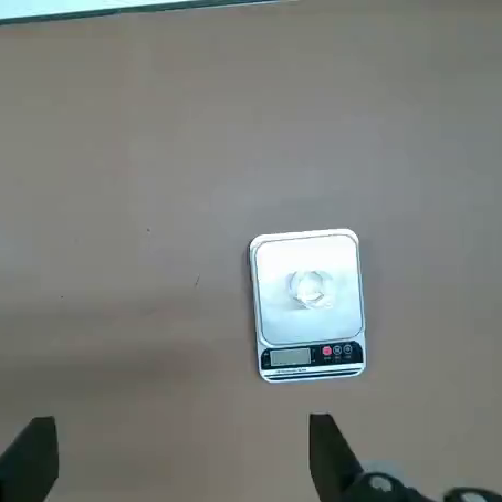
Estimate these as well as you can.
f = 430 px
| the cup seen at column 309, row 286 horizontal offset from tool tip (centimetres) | 13.8 right |
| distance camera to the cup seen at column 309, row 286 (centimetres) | 56.9 |
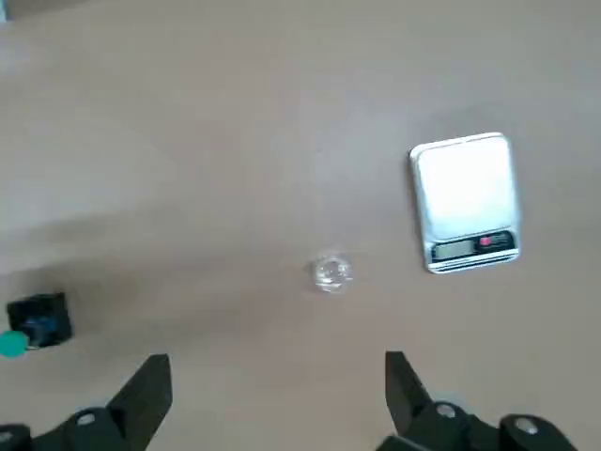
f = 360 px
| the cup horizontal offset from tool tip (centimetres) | 5.5 right |
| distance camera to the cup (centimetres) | 58.4 |
